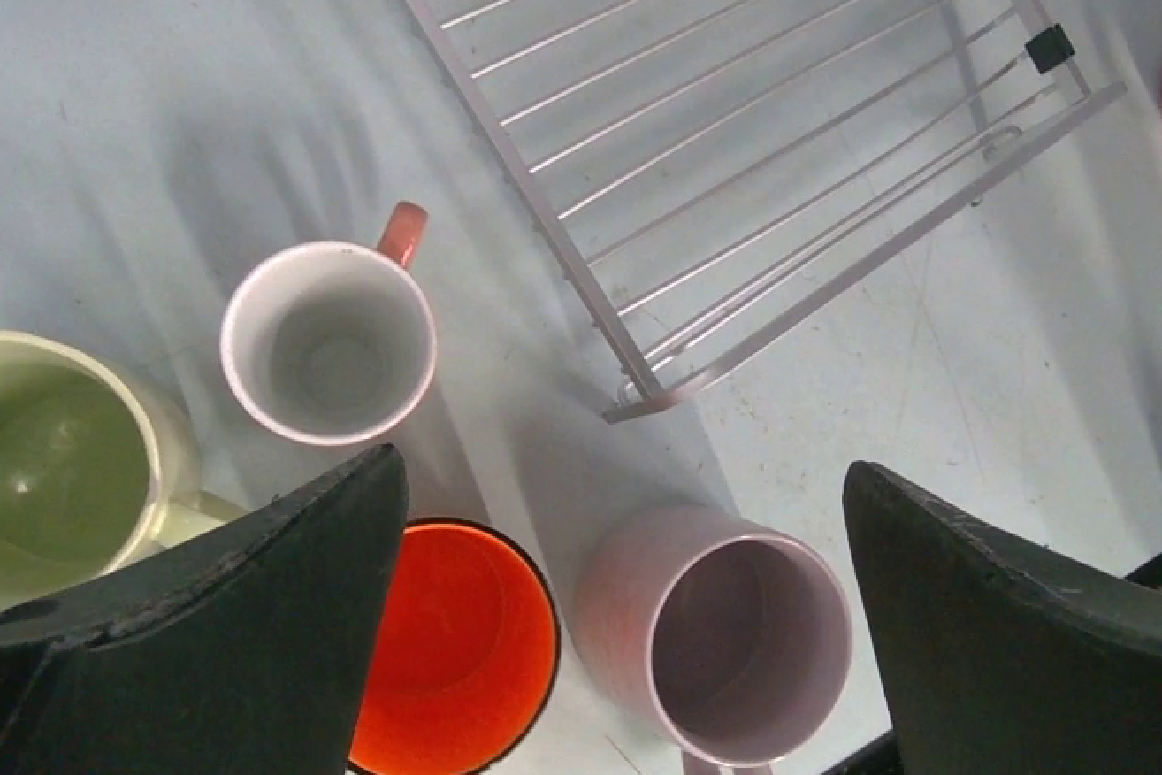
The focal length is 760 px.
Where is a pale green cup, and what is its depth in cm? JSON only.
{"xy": [34, 448], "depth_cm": 29.3}
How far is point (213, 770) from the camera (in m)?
0.082
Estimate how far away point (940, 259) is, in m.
0.447
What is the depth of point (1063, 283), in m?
0.477
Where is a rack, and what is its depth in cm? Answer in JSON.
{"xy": [749, 115], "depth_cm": 41.5}
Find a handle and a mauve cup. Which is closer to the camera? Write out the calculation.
Handle: pixel (409, 216), depth ≈ 28.4 cm
Mauve cup: pixel (711, 611), depth ≈ 37.2 cm
Comparison: 28.4 < 37.2
Answer: handle
